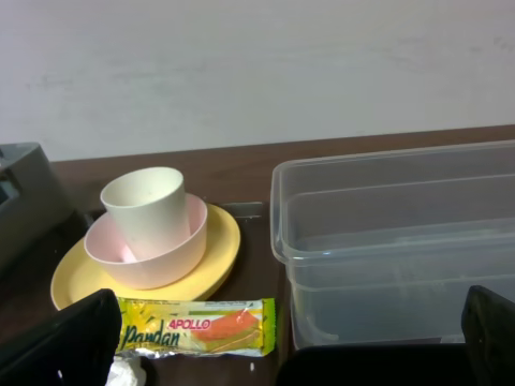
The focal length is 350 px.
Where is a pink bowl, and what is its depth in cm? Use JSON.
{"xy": [148, 273], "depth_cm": 31.4}
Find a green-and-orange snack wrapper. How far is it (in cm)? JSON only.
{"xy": [166, 327], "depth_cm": 26.9}
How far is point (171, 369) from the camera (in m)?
0.26
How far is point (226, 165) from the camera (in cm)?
55.8
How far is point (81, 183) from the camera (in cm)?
55.7
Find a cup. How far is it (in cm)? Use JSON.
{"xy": [141, 208], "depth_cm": 29.5}
